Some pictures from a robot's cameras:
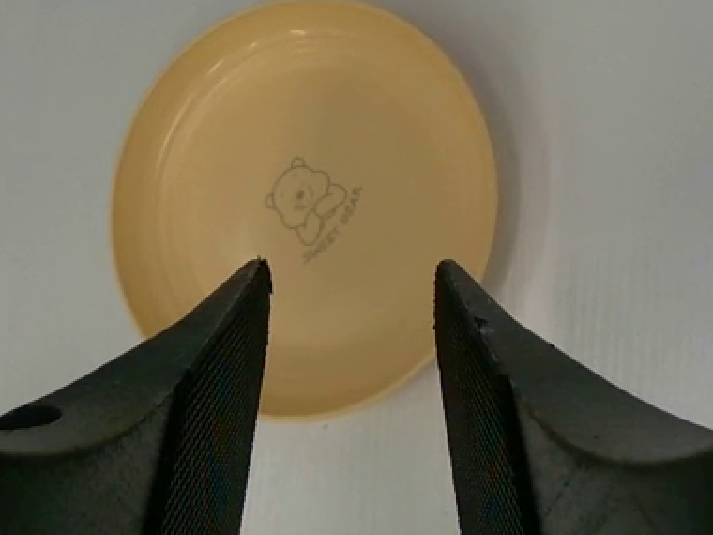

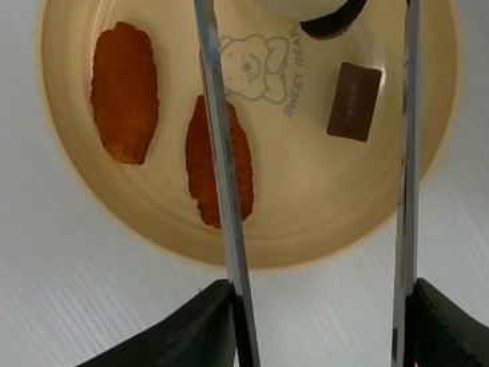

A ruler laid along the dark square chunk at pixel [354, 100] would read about 35 mm.
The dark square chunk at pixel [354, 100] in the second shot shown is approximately 20 mm in width.
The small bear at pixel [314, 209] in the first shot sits 360 mm from the camera.
